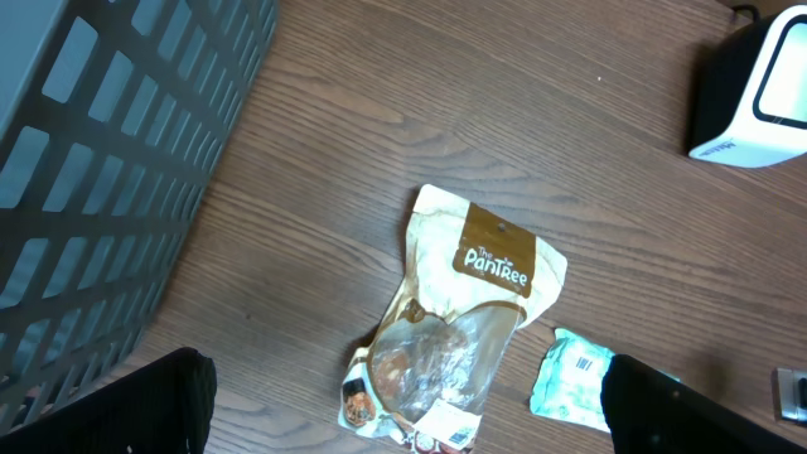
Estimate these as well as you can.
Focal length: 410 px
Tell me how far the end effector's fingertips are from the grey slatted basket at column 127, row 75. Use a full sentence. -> The gap from the gripper tips to the grey slatted basket at column 127, row 75 is around 16.0 centimeters.
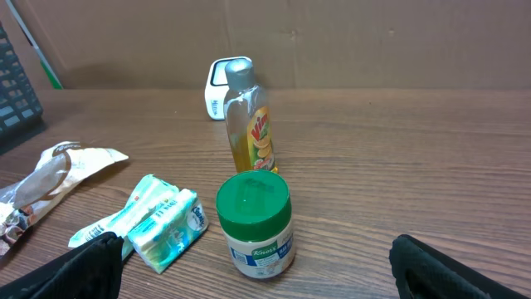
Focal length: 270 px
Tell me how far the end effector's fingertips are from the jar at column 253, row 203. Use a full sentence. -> The gap from the gripper tips to the jar at column 253, row 203 is around 13.2 centimeters.
